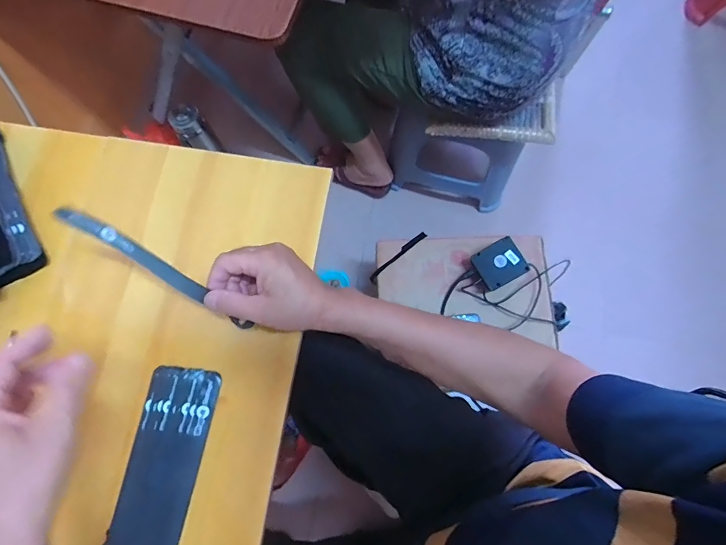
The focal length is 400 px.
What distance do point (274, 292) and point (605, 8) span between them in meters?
1.027

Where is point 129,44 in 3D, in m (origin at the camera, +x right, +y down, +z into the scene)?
(-0.538, -0.524, 0.926)

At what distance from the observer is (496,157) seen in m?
0.807

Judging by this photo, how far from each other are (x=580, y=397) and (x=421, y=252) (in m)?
0.455

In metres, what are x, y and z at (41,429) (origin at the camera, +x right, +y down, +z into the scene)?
(-0.213, 0.104, 0.266)

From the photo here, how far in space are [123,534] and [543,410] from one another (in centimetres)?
43.1

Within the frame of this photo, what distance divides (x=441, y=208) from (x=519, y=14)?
55.2cm

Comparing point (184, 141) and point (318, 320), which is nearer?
point (318, 320)

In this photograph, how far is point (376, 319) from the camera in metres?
0.399

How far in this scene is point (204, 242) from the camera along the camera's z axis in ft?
1.605

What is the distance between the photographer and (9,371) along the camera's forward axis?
11.14 inches

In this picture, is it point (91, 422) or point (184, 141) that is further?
point (184, 141)

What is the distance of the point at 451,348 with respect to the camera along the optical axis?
392 millimetres

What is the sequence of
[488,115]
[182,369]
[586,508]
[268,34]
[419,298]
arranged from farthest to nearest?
[419,298], [488,115], [268,34], [182,369], [586,508]

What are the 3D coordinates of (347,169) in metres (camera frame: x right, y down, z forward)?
(-0.038, -0.251, 0.988)

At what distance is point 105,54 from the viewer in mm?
924

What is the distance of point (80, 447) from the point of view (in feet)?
1.396

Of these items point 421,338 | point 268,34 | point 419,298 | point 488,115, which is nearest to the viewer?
point 421,338

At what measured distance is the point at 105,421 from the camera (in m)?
0.435

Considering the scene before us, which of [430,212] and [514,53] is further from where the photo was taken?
[430,212]

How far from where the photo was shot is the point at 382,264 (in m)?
0.750

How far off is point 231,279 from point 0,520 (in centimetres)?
23.7

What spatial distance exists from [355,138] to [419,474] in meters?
0.670
